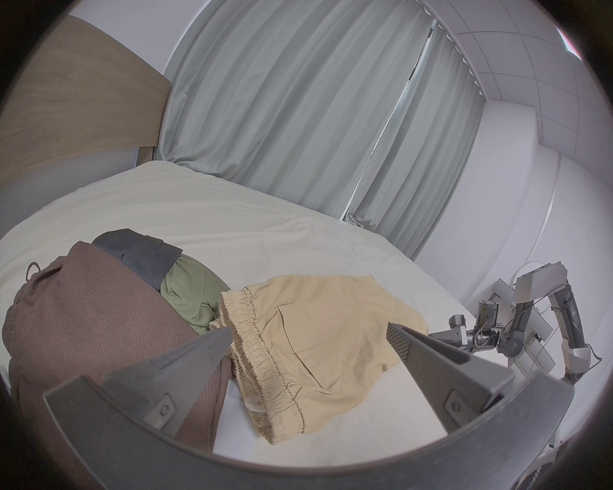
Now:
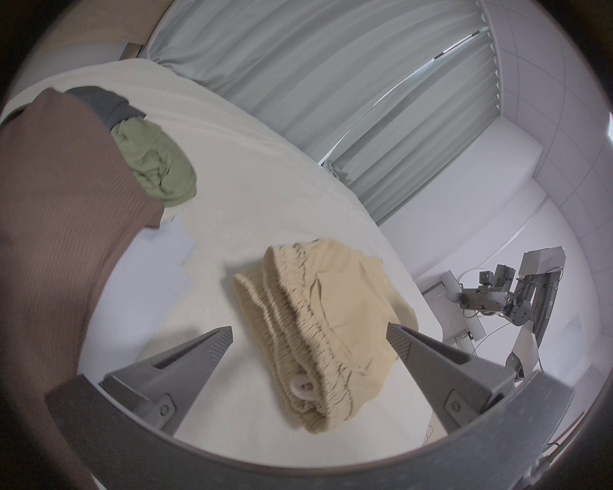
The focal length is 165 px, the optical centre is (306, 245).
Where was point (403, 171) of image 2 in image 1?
[422, 197]
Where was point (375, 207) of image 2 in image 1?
[407, 241]
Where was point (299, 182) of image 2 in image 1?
[330, 260]
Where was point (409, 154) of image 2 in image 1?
[421, 179]
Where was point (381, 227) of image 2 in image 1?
[417, 257]
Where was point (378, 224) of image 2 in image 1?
[413, 256]
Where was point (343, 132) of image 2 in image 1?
[355, 183]
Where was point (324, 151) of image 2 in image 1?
[343, 206]
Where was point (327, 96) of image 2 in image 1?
[331, 156]
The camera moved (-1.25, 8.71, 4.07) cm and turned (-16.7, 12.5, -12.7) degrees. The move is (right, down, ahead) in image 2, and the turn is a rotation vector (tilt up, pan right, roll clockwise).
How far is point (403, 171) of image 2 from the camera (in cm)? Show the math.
Same point in image 1: (422, 197)
Lens distortion: too large to triangulate
Depth by eye ≈ 155.3 cm
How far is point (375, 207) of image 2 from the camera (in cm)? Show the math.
Same point in image 1: (407, 241)
Lens distortion: too large to triangulate
Depth by eye ≈ 192.3 cm
